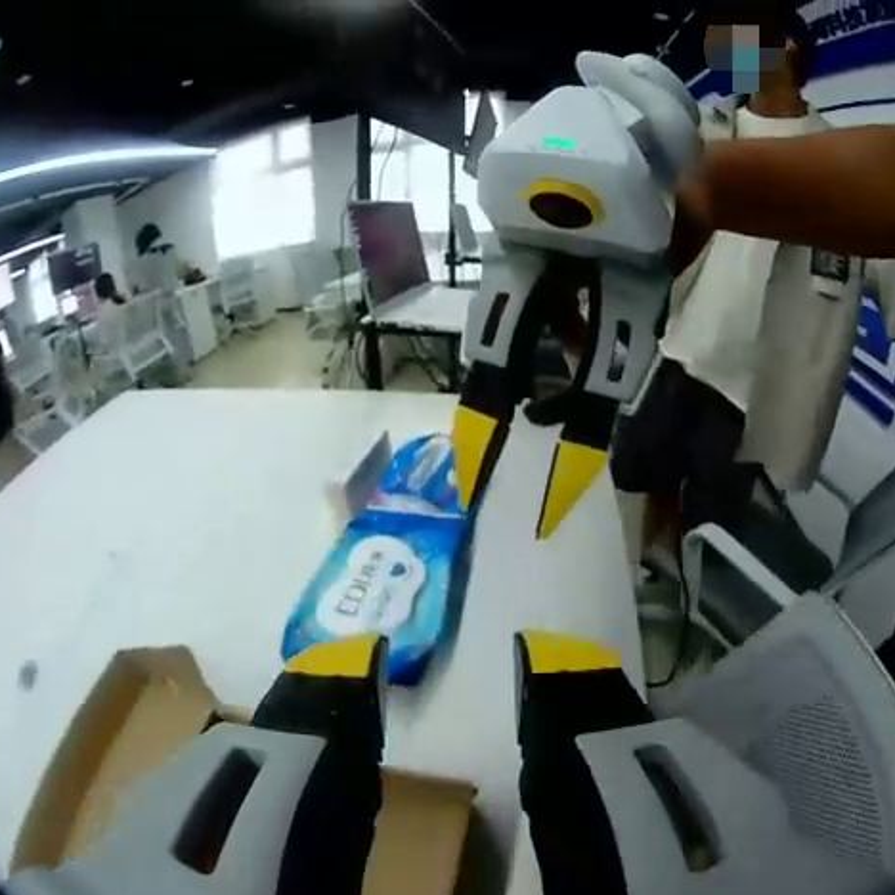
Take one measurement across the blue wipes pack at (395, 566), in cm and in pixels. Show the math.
Physical size ≈ 13.0 cm
Edge pixels: (343, 533), (460, 608)
Size in pixels = √((460 - 343)² + (608 - 533)²) = 139 px
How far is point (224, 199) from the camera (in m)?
3.828
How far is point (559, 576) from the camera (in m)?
0.370
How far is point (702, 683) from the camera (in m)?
0.213
